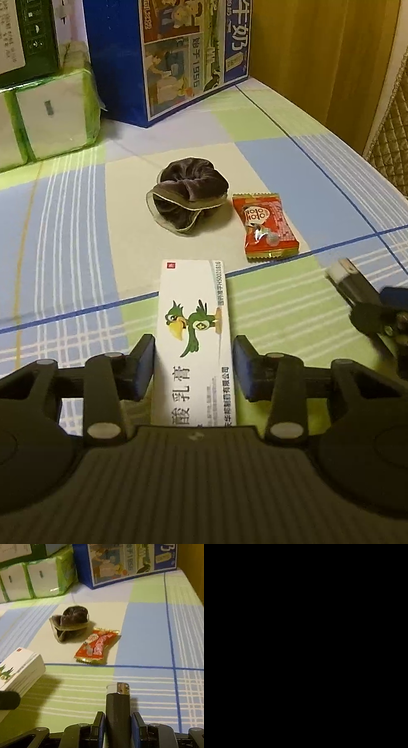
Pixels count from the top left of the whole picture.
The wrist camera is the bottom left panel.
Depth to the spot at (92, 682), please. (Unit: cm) 23.1 cm
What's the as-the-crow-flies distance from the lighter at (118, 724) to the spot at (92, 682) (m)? 0.099 m
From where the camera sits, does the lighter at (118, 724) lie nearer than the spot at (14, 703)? Yes
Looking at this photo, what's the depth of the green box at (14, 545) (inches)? 14.7 in
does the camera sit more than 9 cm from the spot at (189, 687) Yes
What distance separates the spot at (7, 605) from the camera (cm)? 46.2 cm
